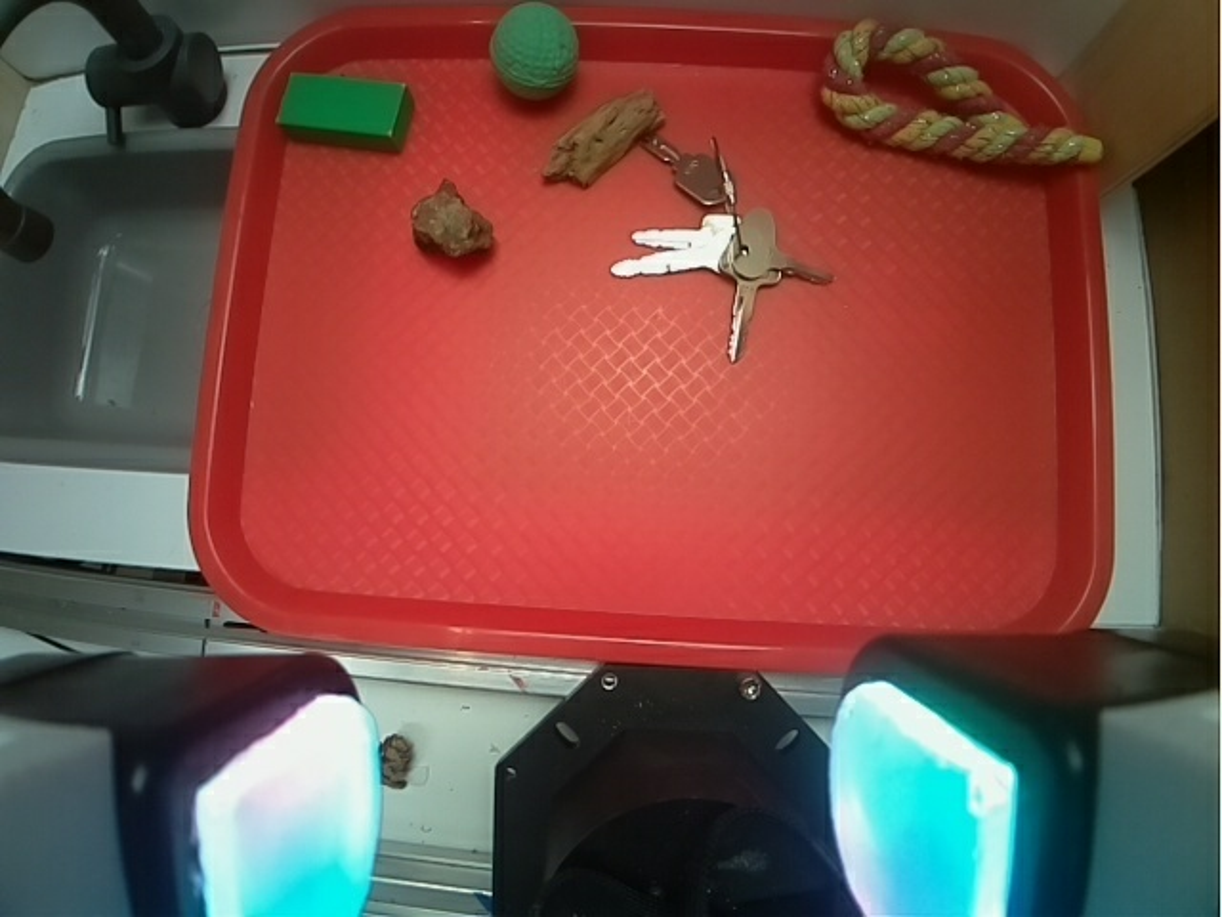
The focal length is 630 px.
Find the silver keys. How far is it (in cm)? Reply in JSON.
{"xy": [715, 251], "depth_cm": 28.9}
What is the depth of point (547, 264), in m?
0.29
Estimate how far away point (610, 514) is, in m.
0.28
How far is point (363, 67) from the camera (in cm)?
30.9
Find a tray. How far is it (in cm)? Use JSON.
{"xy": [631, 497], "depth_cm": 28.4}
